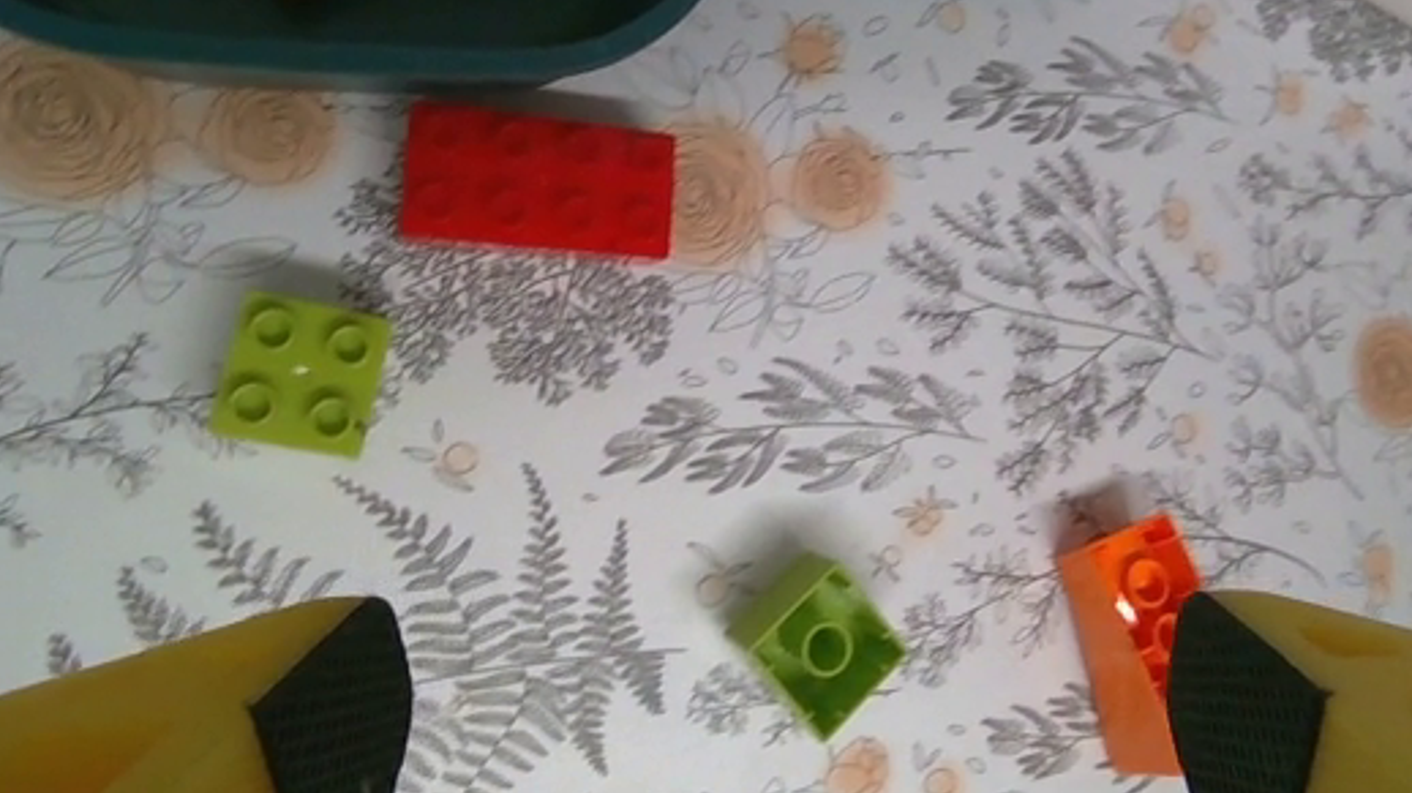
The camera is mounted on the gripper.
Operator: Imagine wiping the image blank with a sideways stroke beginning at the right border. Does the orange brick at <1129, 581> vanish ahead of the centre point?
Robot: yes
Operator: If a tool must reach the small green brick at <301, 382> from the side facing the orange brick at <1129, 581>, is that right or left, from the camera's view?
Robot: right
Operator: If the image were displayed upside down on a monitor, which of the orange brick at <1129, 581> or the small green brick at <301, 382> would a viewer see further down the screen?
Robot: the small green brick
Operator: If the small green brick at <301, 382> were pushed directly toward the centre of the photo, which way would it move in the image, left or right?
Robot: right
